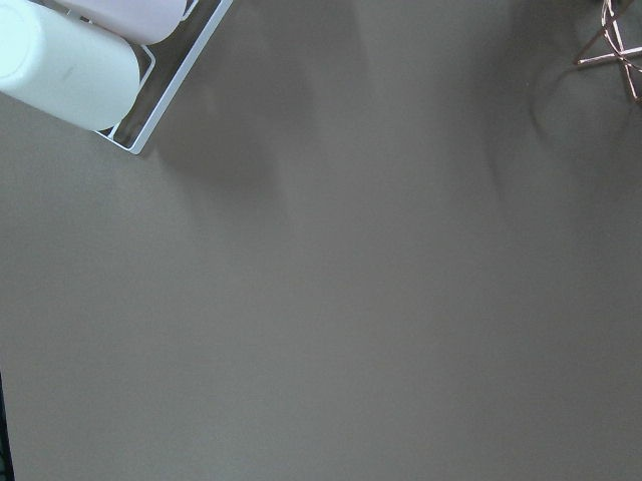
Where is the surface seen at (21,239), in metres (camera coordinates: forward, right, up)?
(0.441, -0.284, 0.003)

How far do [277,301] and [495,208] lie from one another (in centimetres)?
20.2

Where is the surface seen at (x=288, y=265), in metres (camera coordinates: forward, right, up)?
(0.411, -0.029, -0.019)

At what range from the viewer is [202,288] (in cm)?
41.8

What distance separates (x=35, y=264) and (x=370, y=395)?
1.088 ft

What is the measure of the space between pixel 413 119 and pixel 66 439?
0.42 metres

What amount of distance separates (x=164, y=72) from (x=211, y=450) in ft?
1.13

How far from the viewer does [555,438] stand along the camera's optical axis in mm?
376

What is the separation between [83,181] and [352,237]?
25.8 cm

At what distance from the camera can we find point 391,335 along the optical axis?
39.6 cm

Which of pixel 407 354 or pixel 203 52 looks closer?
pixel 407 354

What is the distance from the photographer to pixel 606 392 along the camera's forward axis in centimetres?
37.5

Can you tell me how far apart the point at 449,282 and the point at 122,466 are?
0.33 metres

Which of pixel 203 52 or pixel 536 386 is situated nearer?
pixel 536 386

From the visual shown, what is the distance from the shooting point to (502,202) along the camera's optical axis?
0.39m

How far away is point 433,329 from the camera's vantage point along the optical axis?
393 mm

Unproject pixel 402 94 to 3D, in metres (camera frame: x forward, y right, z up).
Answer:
(0.410, 0.071, 0.131)

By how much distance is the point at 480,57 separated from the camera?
15.93 inches

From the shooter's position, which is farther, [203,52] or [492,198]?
[203,52]

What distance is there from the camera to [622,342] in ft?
1.23

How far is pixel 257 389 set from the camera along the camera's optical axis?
1.332 feet
